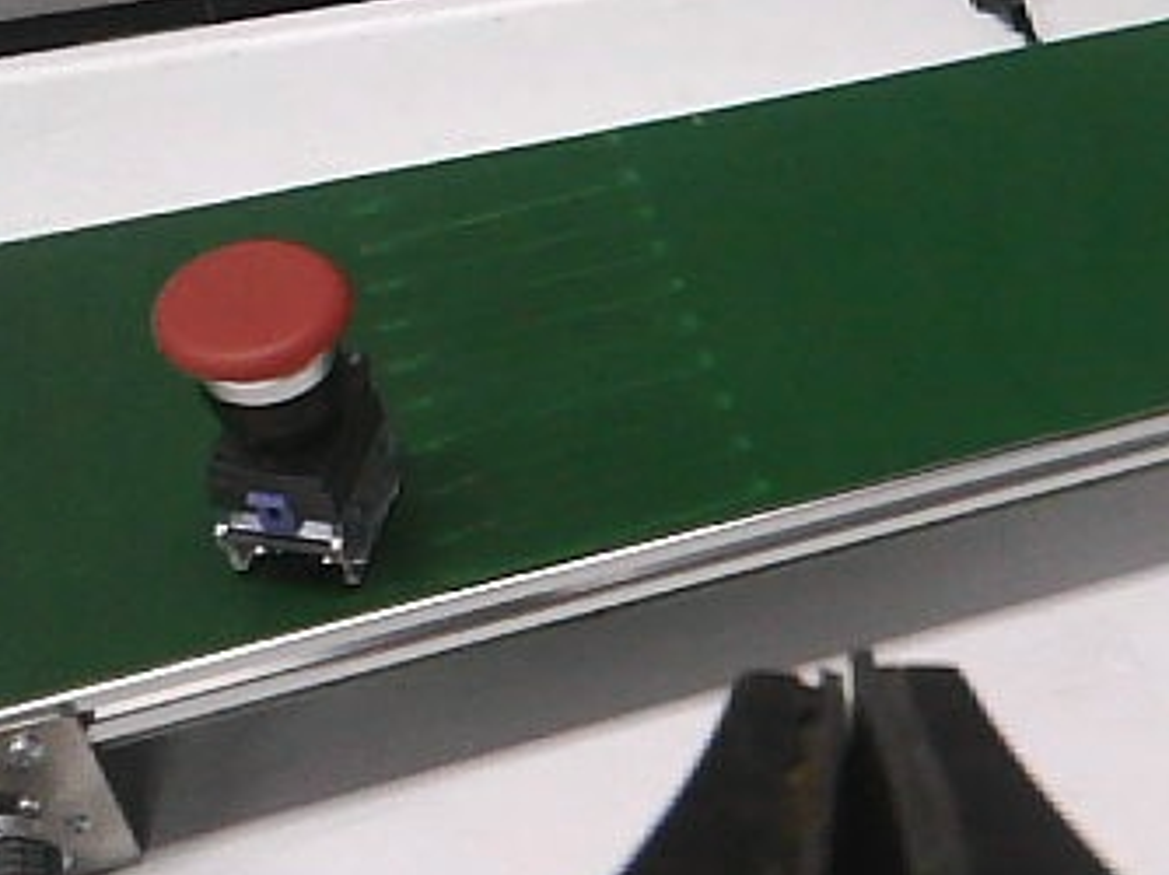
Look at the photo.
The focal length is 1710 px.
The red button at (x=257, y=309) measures 3.8 centimeters across.
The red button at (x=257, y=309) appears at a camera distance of 34.4 centimeters.
